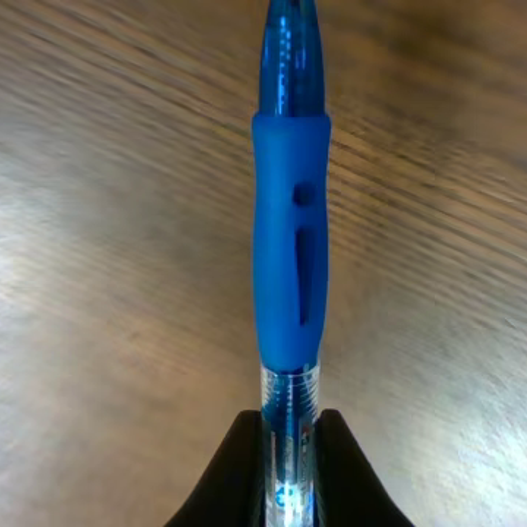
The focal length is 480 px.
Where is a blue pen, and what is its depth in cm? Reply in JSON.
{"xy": [292, 122], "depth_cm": 7.4}
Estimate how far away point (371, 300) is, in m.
0.100
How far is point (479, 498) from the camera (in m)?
0.117
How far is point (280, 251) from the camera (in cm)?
7.8
